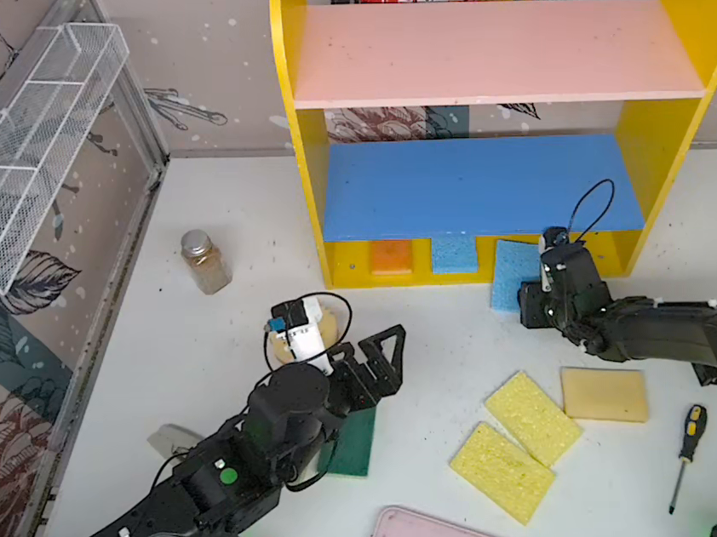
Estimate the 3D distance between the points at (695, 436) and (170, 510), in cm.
67.7
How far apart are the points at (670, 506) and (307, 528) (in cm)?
47.6
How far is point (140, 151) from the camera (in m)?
1.23
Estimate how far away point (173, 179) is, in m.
1.22
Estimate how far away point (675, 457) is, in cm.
85.4
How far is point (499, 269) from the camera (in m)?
1.03
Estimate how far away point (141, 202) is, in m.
1.22
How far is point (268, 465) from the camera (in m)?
0.58
